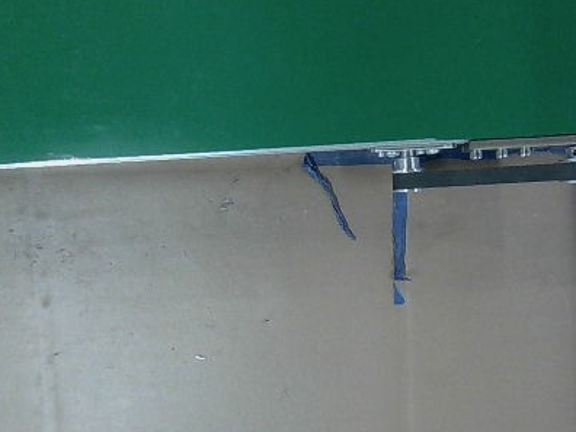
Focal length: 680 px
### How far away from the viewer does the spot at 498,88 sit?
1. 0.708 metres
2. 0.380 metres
2

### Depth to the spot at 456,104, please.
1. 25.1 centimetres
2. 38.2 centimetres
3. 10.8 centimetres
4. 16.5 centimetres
2

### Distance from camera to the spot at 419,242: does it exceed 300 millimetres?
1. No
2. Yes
2

